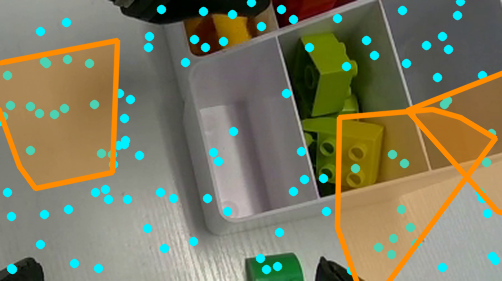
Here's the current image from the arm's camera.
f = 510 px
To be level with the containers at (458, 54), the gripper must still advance 0.159 m.
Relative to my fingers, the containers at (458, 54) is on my right.
